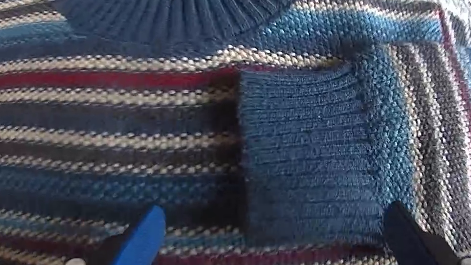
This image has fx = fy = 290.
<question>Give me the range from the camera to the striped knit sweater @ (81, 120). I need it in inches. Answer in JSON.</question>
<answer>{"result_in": 5.1}</answer>
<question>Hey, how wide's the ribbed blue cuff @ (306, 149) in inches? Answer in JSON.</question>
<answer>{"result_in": 2.4}</answer>
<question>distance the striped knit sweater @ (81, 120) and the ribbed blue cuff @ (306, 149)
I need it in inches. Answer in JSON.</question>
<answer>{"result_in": 4.6}</answer>
